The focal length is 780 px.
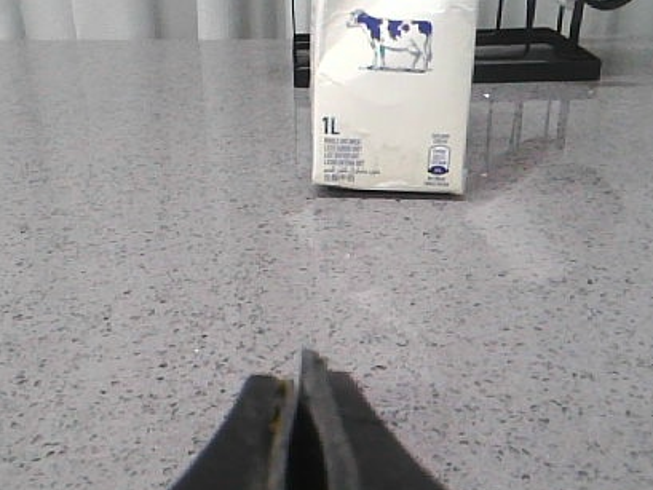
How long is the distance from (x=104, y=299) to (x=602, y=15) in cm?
60.4

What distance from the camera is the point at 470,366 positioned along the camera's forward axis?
259mm

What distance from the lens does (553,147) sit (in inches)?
17.86

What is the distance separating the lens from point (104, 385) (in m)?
0.249

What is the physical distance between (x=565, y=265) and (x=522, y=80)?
0.300 metres

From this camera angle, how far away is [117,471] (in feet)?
0.702

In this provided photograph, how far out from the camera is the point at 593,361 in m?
0.262

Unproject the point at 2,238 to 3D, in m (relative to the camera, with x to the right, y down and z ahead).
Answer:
(-0.146, -0.003, 0.349)

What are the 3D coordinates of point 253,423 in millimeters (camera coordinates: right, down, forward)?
(-9, 23, 100)

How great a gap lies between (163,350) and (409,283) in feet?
0.331

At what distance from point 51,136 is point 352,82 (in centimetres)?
22.2

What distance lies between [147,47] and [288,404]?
2.193 ft

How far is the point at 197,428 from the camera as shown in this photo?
0.757ft

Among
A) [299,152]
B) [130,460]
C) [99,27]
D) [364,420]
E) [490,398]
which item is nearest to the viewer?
[364,420]

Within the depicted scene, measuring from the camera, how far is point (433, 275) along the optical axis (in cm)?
31.6

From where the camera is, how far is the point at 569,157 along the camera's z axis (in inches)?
17.30

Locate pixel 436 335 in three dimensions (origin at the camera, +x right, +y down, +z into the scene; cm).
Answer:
(3.8, 3.2, 27.6)

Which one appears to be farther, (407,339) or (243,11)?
(243,11)

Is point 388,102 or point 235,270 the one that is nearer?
point 235,270

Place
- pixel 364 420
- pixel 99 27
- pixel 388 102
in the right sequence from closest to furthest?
pixel 364 420 < pixel 388 102 < pixel 99 27

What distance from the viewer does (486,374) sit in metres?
0.255

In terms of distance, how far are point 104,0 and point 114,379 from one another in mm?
570

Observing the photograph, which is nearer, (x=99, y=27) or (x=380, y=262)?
(x=380, y=262)
